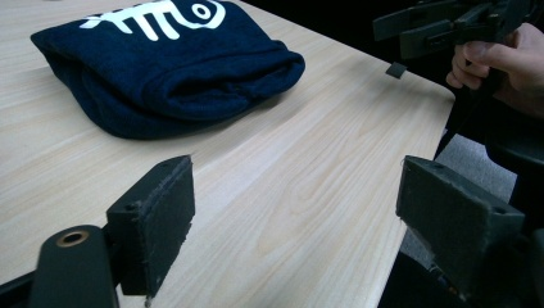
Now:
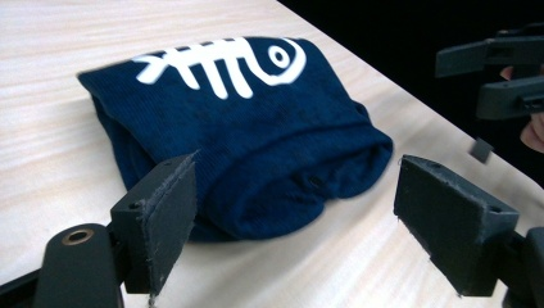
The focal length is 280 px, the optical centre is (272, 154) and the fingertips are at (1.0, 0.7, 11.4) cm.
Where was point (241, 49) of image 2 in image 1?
[167, 6]
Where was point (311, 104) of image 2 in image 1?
[229, 37]
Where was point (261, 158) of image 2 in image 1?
[186, 67]
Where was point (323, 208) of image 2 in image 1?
[251, 109]
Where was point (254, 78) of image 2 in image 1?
[180, 26]
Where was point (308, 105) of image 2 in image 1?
[227, 38]
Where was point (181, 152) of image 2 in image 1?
[119, 66]
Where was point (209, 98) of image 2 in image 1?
[143, 40]
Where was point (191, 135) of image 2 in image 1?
[128, 58]
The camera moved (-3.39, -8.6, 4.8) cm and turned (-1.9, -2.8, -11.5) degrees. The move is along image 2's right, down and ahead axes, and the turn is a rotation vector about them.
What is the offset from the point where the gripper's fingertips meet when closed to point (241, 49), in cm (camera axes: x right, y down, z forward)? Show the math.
In image 1: (167, 6)
Lens distortion: small
With the camera's turn undone = (167, 6) rotated by (1.9, 2.8, 11.5) degrees = (213, -21)
Shift in y = -21 - 49 = -70 px
Pixels from centre = -21 - 154 = -175 px
Depth = (focal length * move down - pixels from centre * move ahead) / shift = (280 * (-8.6) - (-175) * 4.8) / (-70) = (-2408 - (-840)) / (-70) = -1568 / (-70) = 22.4 cm
Right of the camera = (x - centre x) * depth / focal length = (241 - 272) * 22.4 / 280 = -2.5 cm
Down from the camera = (y - centre y) * depth / focal length = (49 - 154) * 22.4 / 280 = -8.4 cm
Offset = (right, down, depth) - fingertips = (-2.5, -8.4, 22.4) - (1.0, 0.7, 11.4) = (-3.5, -9.1, 11.0) cm
If I closed now, would that point be between the fingertips? no
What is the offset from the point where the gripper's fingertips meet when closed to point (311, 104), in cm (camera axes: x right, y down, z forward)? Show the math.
In image 1: (229, 37)
Lens distortion: small
With the camera's turn undone = (229, 37) rotated by (1.9, 2.8, 11.5) degrees = (268, 22)
Shift in y = 22 - 104 = -82 px
Pixels from centre = 22 - 154 = -132 px
Depth = (focal length * move down - pixels from centre * move ahead) / shift = (280 * (-8.6) - (-132) * 4.8) / (-82) = (-2408 - (-633.6)) / (-82) = -1774.4 / (-82) = 21.6 cm
Right of the camera = (x - centre x) * depth / focal length = (311 - 272) * 21.6 / 280 = 3.0 cm
Down from the camera = (y - centre y) * depth / focal length = (104 - 154) * 21.6 / 280 = -3.9 cm
Offset = (right, down, depth) - fingertips = (3.0, -3.9, 21.6) - (1.0, 0.7, 11.4) = (2.0, -4.6, 10.2) cm
If I closed now, would that point be between the fingertips? no
